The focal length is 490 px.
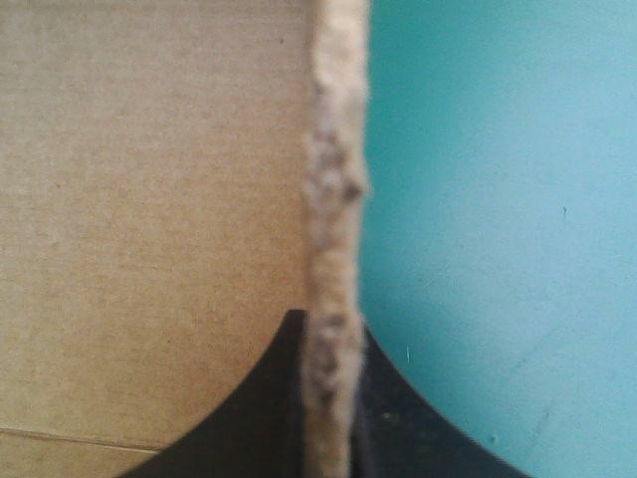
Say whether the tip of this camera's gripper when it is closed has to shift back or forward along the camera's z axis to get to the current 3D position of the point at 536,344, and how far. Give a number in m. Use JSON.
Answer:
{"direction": "forward", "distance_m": 0.221}

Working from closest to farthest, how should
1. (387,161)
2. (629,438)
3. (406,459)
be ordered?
(406,459), (629,438), (387,161)

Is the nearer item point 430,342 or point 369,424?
point 369,424

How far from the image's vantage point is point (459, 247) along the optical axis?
15.17 inches

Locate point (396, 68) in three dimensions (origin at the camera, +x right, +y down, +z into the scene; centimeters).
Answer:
(7.5, -14.1, 47.1)

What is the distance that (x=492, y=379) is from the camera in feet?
1.13

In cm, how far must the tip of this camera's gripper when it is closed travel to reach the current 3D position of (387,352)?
26.4

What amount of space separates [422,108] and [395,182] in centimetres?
7.7

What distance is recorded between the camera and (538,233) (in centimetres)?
37.1

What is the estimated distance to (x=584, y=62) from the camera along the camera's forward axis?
415mm

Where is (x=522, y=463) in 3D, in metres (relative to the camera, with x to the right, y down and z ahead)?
(0.132, 0.160, 0.321)

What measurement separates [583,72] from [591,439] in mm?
283

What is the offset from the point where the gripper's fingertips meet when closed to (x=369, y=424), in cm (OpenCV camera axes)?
(0.7, 0.0, -4.7)

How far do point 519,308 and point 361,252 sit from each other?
0.413 feet

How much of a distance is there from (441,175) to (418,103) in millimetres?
78

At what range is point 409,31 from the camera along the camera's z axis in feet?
1.58

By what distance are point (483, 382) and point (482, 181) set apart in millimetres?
156

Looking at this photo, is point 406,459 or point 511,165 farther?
point 511,165

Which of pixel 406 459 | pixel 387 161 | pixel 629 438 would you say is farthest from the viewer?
pixel 387 161

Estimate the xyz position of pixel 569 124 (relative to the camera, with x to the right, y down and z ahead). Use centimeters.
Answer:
(20.2, -7.3, 39.8)

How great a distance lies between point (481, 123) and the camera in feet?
1.39

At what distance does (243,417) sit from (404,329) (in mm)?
316

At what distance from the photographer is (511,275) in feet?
1.20

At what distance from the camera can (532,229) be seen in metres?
0.37

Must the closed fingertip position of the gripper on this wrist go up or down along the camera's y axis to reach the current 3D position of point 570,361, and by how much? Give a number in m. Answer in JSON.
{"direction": "down", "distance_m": 0.066}

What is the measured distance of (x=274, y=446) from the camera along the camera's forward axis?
0.217 feet
